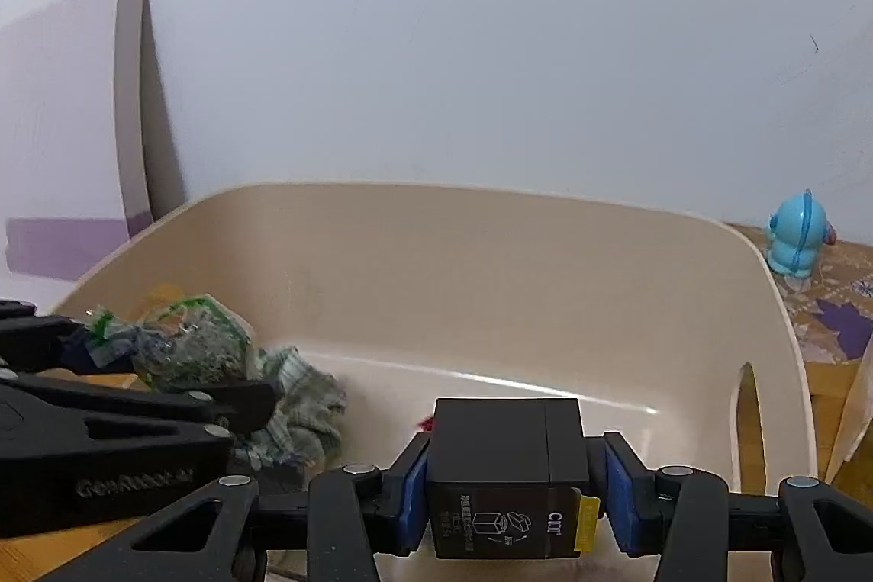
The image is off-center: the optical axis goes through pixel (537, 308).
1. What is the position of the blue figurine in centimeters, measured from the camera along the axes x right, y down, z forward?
21.9, -7.1, 40.7
